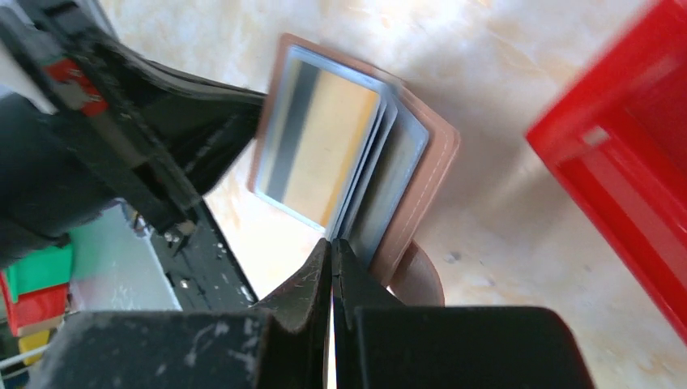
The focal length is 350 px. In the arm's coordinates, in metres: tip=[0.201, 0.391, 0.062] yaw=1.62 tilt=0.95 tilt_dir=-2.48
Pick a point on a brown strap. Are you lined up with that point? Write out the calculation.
Brown strap: at (416, 283)
Spot straight below the gripper: (394, 224)
Error right in the image ~ 0.036 m
Error up in the image ~ -0.010 m
Image right, in the arm's axes = (cos(yaw), sin(yaw)) = (cos(1.62), sin(1.62)) = (-0.049, 0.999)
Image up, in the arm's axes = (-sin(yaw), cos(yaw)) = (-0.999, -0.049)
Move = error right * image right + error up * image up = 0.036 * (-0.049, 0.999) + (-0.010) * (-0.999, -0.049) = (0.008, 0.036) m
New position = tip + move = (0.201, 0.391) + (0.008, 0.036) = (0.209, 0.427) m
Length of the move = sqrt(0.008**2 + 0.036**2) = 0.037 m
Lined up (within 0.02 m)? 0.037 >= 0.02, so no
